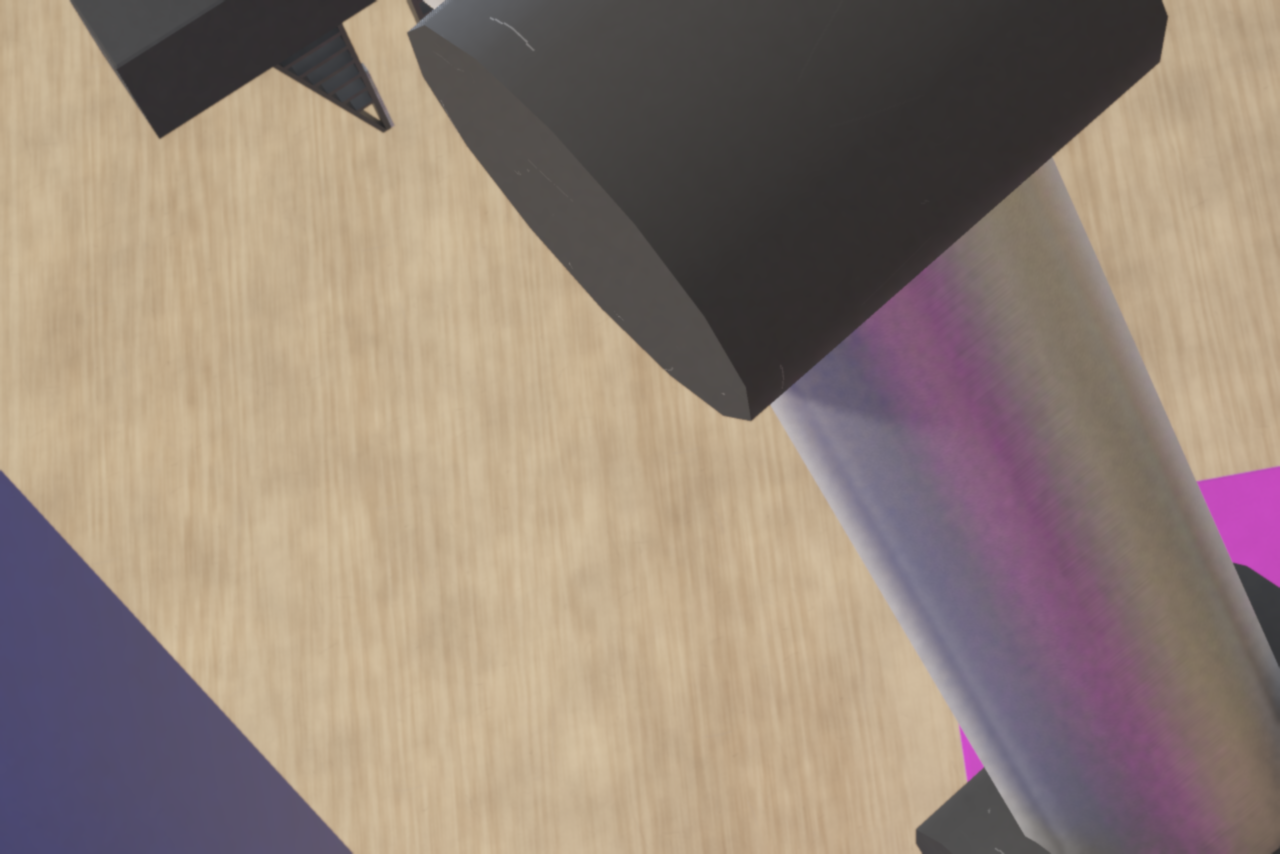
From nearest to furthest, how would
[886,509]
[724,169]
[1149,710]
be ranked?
[724,169]
[886,509]
[1149,710]

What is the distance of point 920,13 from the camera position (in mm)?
619

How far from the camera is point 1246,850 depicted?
844 millimetres

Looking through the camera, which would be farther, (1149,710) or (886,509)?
(1149,710)

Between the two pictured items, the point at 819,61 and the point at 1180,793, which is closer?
the point at 819,61

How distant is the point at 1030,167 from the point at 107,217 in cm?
166.0

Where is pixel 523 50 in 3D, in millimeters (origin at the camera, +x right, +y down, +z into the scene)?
(-21, -69, 618)

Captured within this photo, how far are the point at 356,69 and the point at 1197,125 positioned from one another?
44.82 inches

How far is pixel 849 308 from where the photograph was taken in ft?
2.111

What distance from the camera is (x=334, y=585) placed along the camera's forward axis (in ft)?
6.876

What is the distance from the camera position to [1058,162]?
2.110 meters

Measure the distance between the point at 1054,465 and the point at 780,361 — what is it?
0.104 meters

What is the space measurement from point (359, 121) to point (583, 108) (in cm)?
165.3

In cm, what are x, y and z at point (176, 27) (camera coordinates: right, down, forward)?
(-13.1, -11.3, 95.3)

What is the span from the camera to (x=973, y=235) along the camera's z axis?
0.665 metres

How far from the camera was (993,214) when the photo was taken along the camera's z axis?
2.189 feet

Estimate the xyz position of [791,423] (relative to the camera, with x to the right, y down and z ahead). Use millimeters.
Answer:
(32, -1, 720)

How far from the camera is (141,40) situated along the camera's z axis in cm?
95.3

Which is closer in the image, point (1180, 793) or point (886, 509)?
point (886, 509)

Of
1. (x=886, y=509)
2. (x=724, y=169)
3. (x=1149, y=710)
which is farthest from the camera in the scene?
(x=1149, y=710)

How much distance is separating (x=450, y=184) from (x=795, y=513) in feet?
1.130

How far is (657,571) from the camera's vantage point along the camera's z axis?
2.048m

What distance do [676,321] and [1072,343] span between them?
10.4 cm
